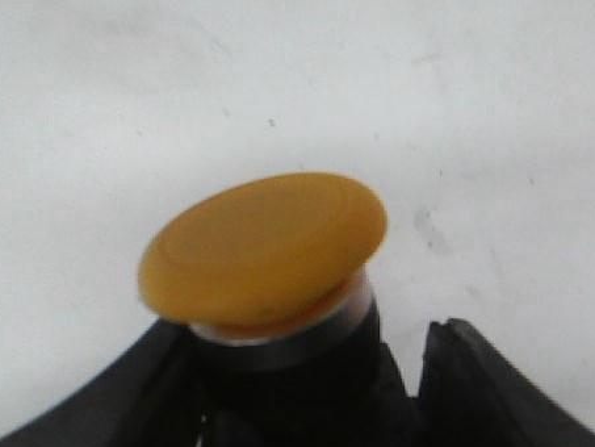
Q: Distance, the surface at (409, 442) to the surface at (398, 172)?
A: approximately 12.0 cm
Q: Distance, the surface at (382, 101) to the surface at (155, 246)?
A: approximately 12.4 cm
Q: Distance, the surface at (24, 91) to the surface at (126, 197)?
A: approximately 4.7 cm
Q: Say the depth of the surface at (382, 101).
A: approximately 21.5 cm
